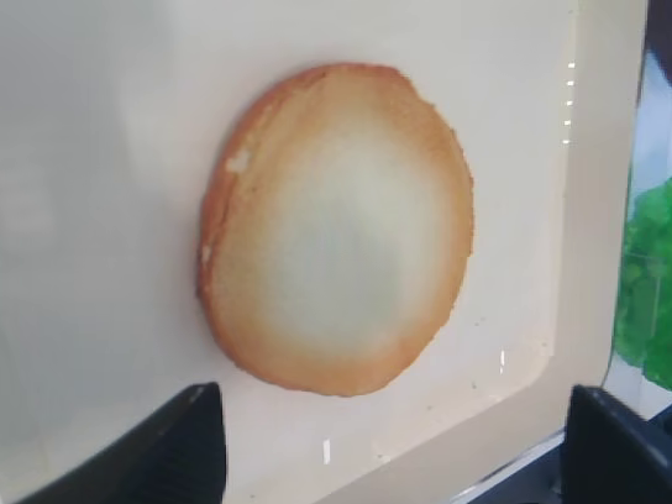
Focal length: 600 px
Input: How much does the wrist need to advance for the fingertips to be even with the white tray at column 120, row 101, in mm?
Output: 43 millimetres
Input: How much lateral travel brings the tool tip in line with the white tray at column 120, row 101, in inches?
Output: Left by 2.5 inches
